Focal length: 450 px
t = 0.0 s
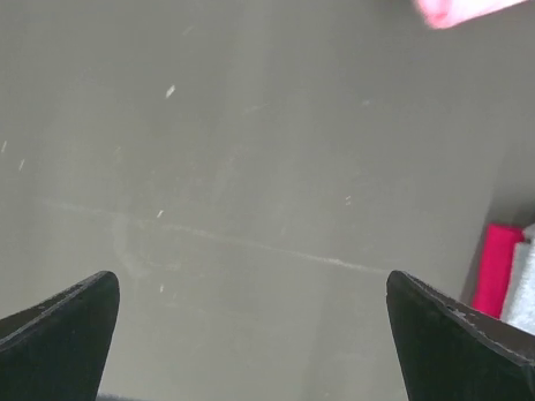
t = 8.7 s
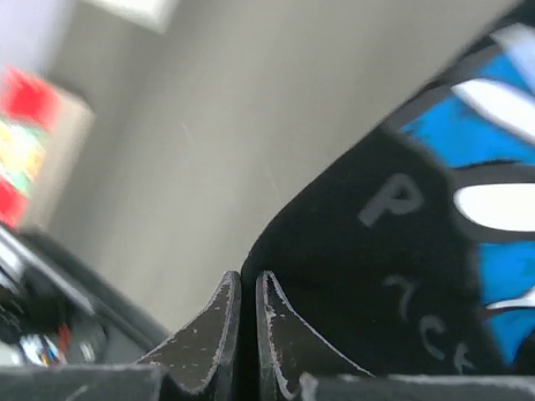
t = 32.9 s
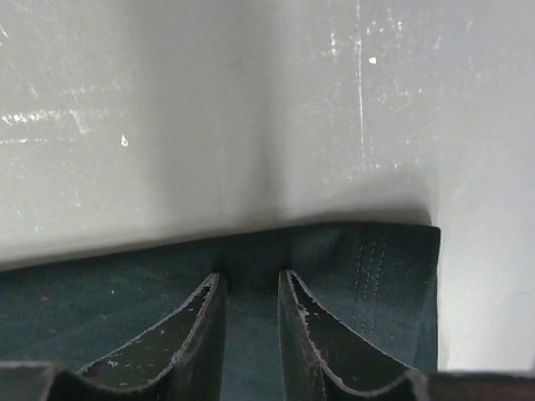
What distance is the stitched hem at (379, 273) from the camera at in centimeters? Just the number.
14.7

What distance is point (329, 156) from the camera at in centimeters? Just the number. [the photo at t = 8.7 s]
46.9

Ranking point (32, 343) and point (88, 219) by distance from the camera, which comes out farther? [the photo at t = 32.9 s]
point (32, 343)

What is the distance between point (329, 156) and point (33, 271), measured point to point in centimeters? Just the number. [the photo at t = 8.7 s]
46.0

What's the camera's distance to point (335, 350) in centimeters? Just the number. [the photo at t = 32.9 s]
8.3

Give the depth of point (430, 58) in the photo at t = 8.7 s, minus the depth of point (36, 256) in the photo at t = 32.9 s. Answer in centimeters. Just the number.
29.3

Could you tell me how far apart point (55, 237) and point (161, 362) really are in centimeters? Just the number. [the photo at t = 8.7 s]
62.9

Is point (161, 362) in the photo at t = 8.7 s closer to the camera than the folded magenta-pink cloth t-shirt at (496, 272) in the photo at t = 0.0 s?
Yep

